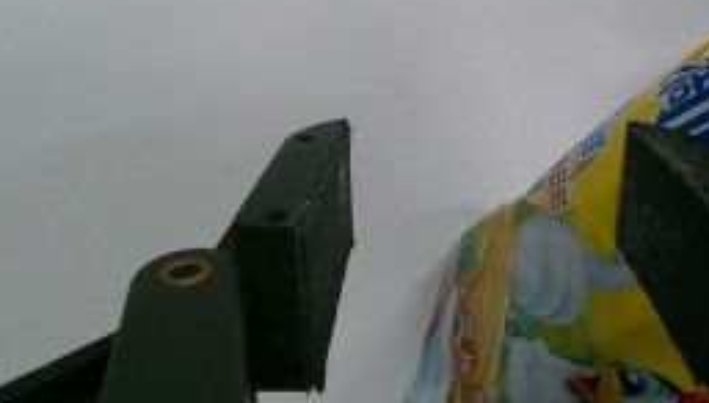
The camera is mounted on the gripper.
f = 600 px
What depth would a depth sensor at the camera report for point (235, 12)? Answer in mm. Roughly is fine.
246 mm
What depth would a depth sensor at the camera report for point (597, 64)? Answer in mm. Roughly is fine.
312 mm
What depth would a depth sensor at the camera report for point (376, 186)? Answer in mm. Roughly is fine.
231 mm
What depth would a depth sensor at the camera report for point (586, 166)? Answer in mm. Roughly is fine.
142 mm
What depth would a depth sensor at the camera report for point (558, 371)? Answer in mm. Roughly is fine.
135 mm
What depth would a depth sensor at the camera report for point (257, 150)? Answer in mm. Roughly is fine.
221 mm
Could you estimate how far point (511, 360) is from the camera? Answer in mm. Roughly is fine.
148 mm
